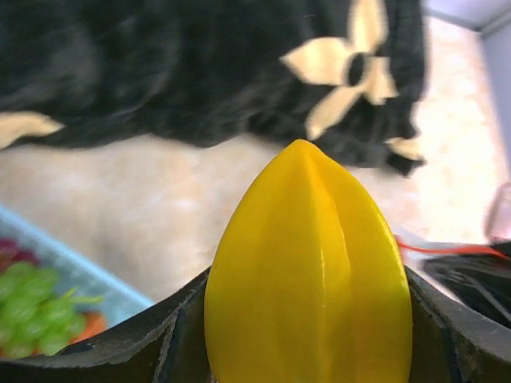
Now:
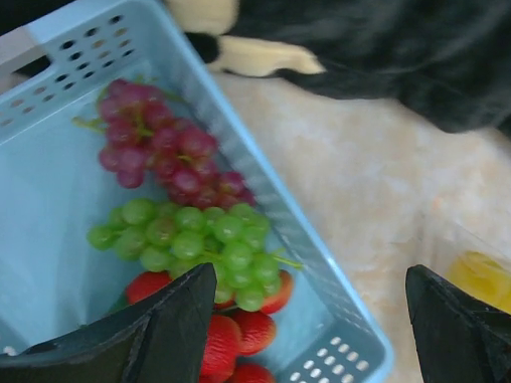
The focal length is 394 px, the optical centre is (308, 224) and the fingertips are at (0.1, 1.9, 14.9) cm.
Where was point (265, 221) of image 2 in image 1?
[50, 272]
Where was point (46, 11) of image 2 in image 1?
out of view
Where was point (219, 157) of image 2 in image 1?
out of view
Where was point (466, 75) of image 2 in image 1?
[187, 99]
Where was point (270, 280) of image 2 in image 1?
[67, 320]
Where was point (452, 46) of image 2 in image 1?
[159, 80]
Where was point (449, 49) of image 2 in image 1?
[158, 83]
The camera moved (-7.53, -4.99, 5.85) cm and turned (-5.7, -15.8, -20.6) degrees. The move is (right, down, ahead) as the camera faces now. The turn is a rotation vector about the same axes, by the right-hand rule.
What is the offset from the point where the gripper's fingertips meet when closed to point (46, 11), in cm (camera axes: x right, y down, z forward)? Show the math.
In image 1: out of view, so can't triangulate
Estimated depth: about 20.3 cm
Right of the camera: about -13.7 cm
Down from the camera: about -11.1 cm
From the fingertips = (right, down, depth) - fingertips = (-13.7, -11.1, 20.3) - (0.1, 1.9, 14.9) = (-13.8, -13.0, 5.4) cm
Would the fingertips close on that exact spot? no
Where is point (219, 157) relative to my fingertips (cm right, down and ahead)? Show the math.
In image 1: out of view, so can't triangulate
Estimated depth: about 29.5 cm
Right of the camera = (x - centre x) * depth / focal length = (219 - 308) * 29.5 / 394 = -6.7 cm
Down from the camera = (y - centre y) * depth / focal length = (157 - 224) * 29.5 / 394 = -5.0 cm
From the fingertips = (right, down, depth) - fingertips = (-6.7, -5.0, 29.5) - (0.1, 1.9, 14.9) = (-6.8, -6.9, 14.6) cm
Would the fingertips close on that exact spot? no
